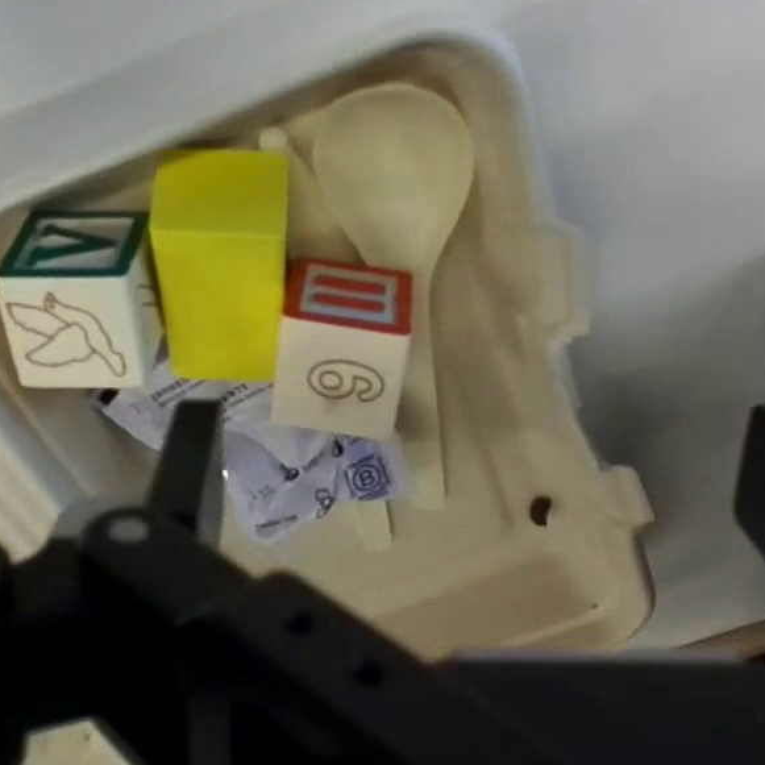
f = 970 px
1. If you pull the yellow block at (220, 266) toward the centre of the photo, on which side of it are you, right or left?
Right
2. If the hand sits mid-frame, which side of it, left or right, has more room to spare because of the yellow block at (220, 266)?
Right
